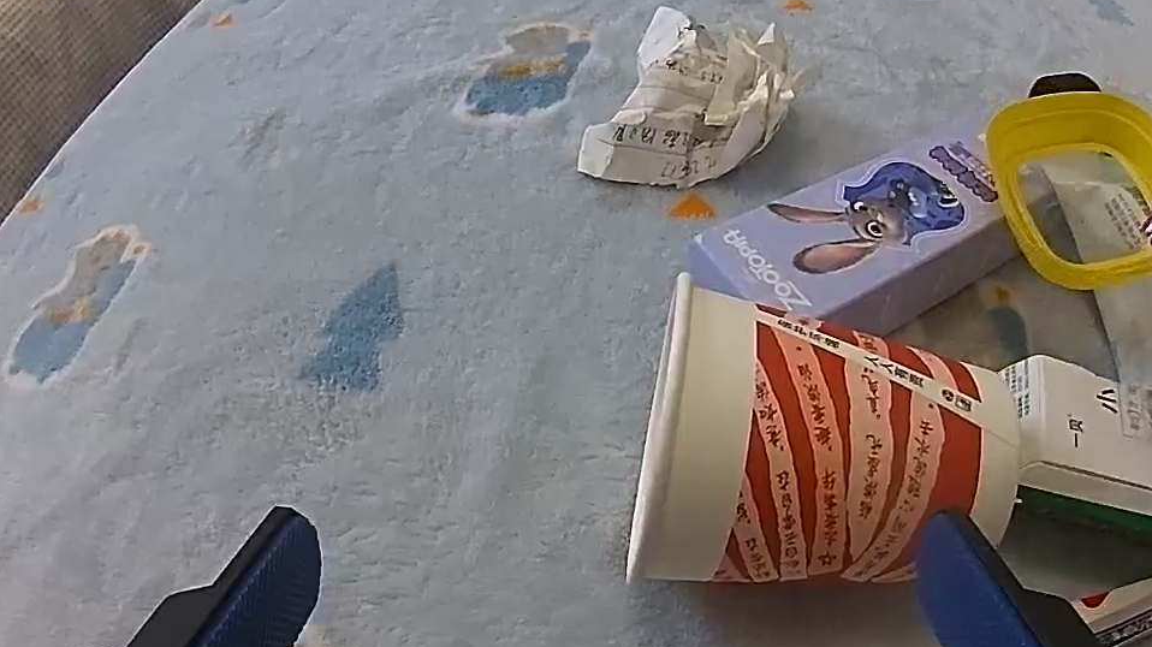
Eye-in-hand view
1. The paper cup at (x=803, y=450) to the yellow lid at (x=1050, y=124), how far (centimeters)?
16.5
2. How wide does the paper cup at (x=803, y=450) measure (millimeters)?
53
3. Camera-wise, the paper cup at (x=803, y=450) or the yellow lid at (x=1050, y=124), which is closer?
paper cup
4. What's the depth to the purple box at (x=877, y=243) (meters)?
0.206
